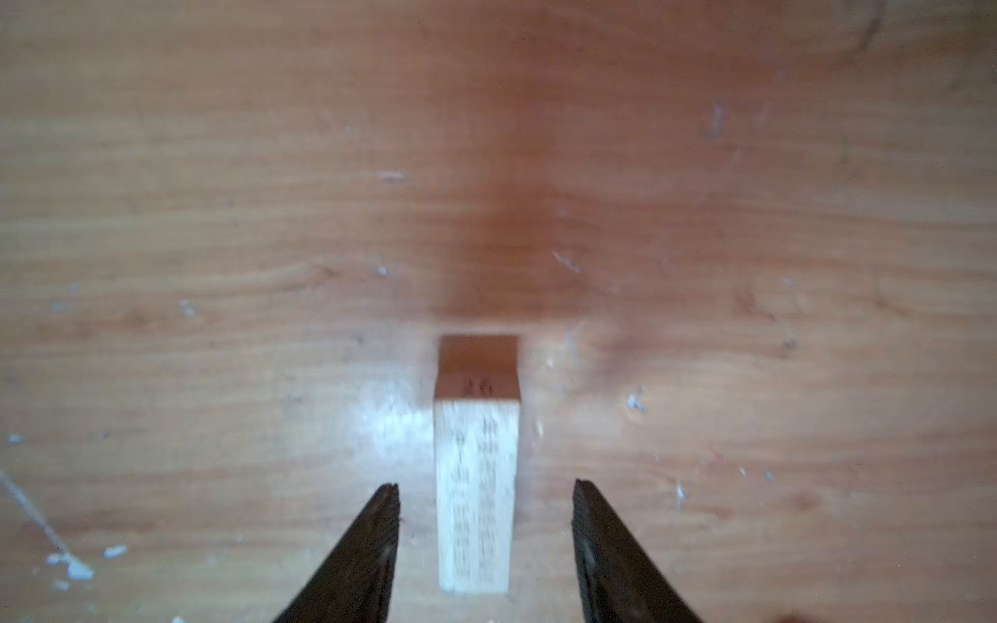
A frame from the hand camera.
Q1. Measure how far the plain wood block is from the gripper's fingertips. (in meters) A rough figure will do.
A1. About 0.01 m

